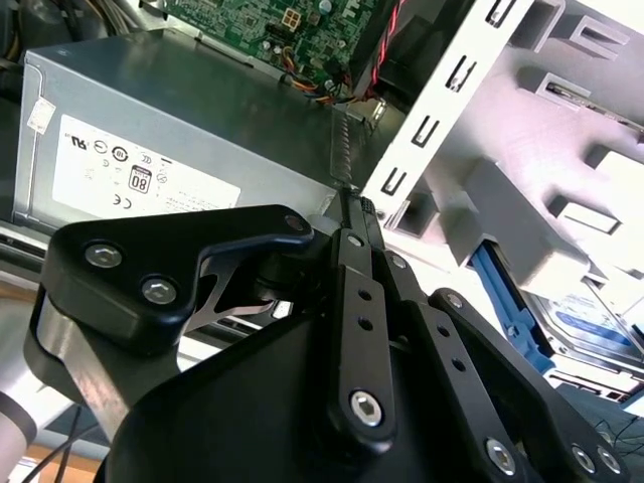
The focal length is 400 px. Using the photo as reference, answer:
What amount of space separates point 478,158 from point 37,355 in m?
0.316

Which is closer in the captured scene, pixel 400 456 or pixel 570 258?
pixel 400 456

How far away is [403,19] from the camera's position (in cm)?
13.7

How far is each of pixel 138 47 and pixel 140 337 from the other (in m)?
0.196

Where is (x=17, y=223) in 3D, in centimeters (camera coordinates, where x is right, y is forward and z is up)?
(-14.2, 18.4, 0.7)

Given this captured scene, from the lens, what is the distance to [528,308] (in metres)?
0.251

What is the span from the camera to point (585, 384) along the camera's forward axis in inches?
9.30

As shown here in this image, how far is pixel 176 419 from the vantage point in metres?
0.057

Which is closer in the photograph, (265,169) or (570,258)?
(265,169)

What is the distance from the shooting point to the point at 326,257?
0.115 metres

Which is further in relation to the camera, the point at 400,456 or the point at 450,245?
the point at 450,245

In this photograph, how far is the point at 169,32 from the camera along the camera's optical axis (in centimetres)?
26.6

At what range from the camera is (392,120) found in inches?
8.46

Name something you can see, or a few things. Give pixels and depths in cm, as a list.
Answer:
- power supply (151, 151): 16.7 cm
- disk (594, 312): 27.9 cm

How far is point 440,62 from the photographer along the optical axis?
0.132 metres

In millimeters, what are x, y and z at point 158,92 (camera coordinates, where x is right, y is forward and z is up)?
(-71, 173, 64)

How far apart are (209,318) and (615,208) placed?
1.221 feet

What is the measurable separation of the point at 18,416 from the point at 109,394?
0.411 m
